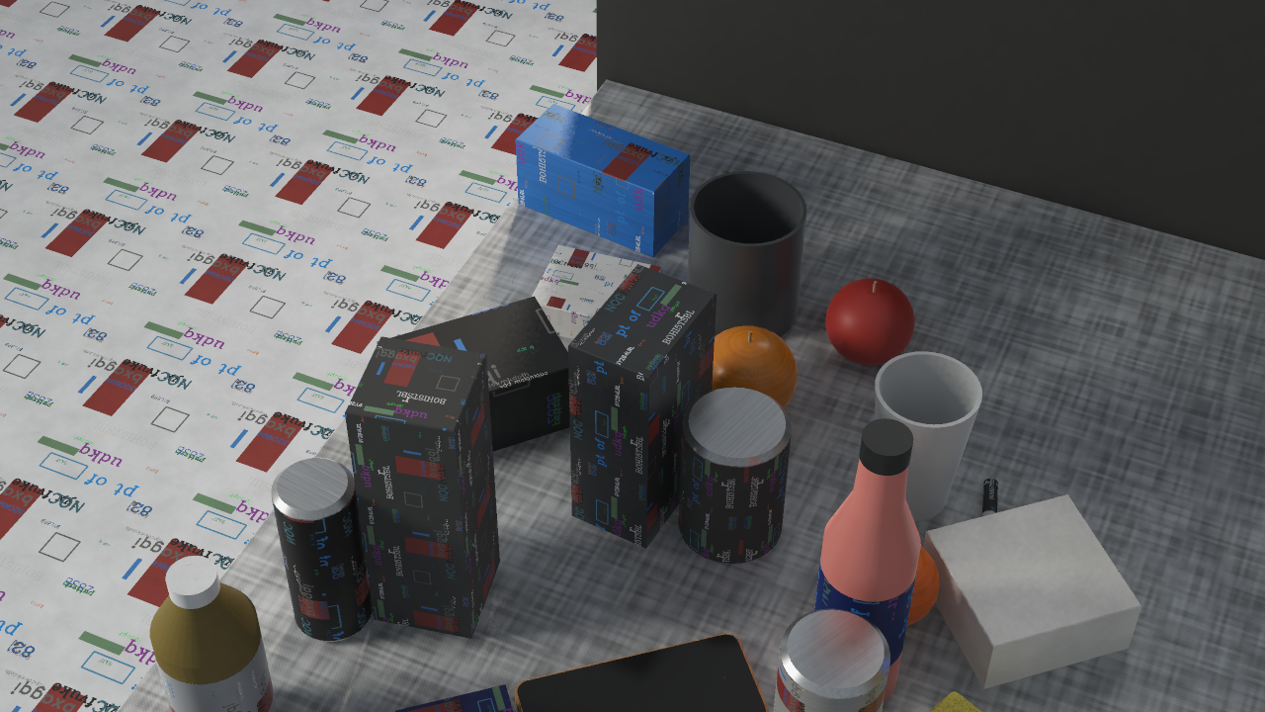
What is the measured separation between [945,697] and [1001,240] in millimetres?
500

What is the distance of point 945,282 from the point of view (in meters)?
1.534

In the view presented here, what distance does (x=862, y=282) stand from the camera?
1.443 meters

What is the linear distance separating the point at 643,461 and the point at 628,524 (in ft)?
0.241

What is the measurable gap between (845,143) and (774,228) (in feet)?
0.673

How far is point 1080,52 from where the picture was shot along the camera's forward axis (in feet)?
4.940

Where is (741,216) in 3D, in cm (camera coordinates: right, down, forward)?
(8.7, -11.2, 149.8)

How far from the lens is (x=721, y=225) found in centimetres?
150.0

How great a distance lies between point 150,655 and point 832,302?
4.095ft

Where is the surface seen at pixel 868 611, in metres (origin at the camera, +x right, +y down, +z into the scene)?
(0.146, 0.158, 1.159)

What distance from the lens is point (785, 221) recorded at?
1.482 meters

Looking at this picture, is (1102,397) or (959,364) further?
(1102,397)

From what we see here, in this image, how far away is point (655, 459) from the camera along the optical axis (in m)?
1.278

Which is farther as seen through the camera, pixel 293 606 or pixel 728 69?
pixel 728 69

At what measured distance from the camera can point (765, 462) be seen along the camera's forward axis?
4.094ft

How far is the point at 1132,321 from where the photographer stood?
1502 mm

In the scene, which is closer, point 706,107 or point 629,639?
point 629,639
